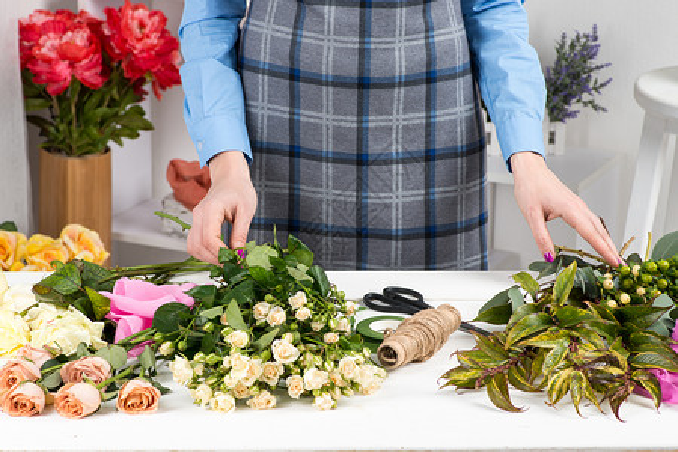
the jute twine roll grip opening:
0.06 m
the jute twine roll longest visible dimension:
0.12 m
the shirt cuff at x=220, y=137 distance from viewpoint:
2.22 m
